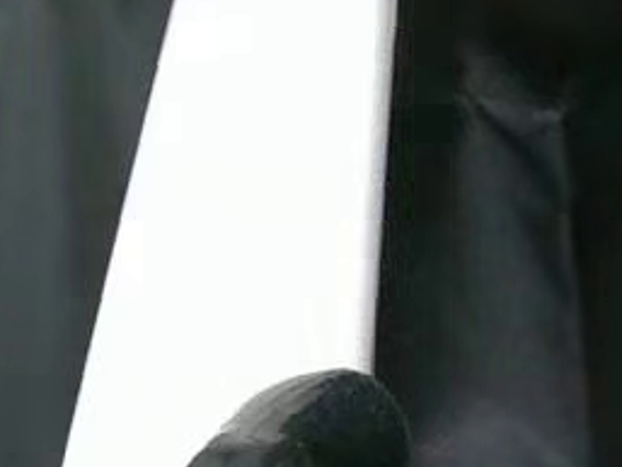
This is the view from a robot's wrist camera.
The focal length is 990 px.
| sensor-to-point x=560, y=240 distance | 15 cm |
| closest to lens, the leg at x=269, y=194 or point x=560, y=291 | the leg at x=269, y=194 |
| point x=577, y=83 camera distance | 16 cm |
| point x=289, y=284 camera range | 12 cm |
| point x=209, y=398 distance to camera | 11 cm |
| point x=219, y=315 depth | 11 cm |
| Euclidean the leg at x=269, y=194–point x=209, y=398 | 3 cm |
